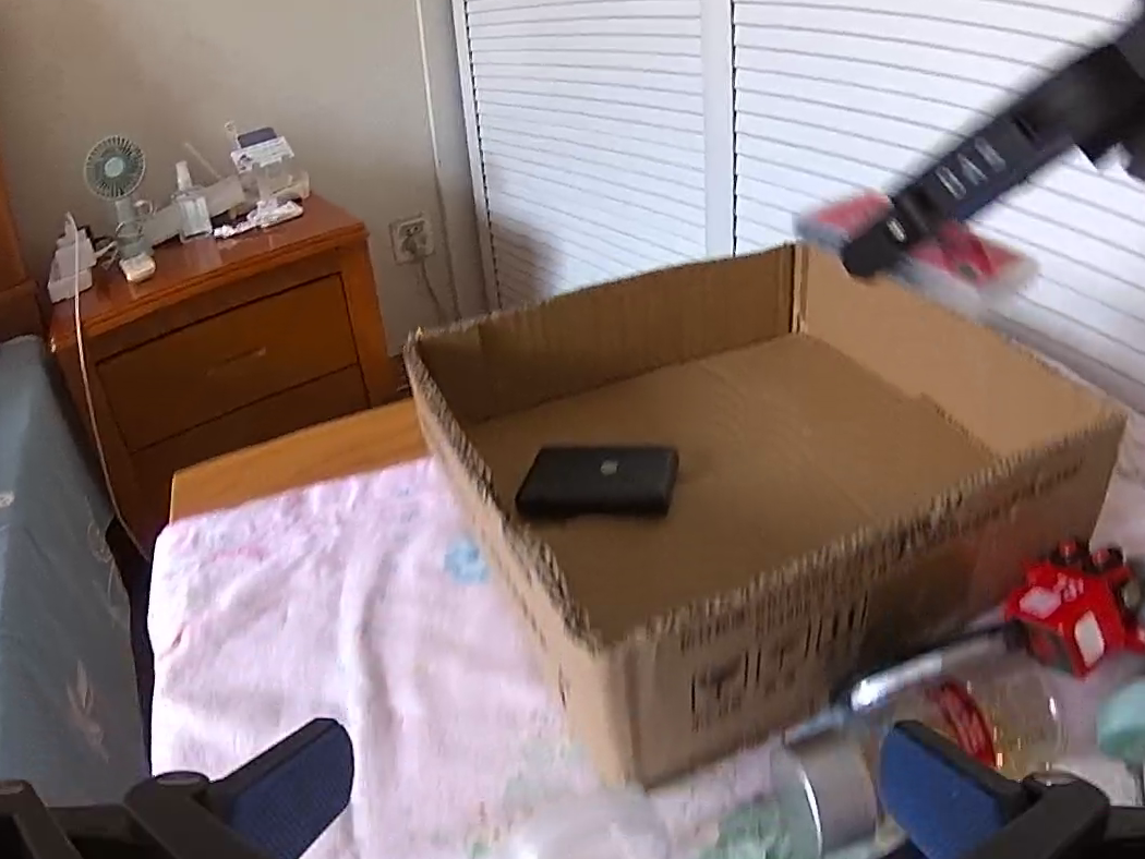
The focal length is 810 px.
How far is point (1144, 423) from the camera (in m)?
0.419
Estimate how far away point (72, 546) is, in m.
0.732
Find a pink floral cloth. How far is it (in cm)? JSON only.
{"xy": [321, 611], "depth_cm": 34.5}
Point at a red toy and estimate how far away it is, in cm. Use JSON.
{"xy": [1077, 611], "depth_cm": 26.1}
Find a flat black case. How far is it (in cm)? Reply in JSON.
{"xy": [595, 482], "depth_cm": 35.8}
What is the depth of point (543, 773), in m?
0.275
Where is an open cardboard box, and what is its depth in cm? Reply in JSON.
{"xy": [843, 589], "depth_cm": 25.0}
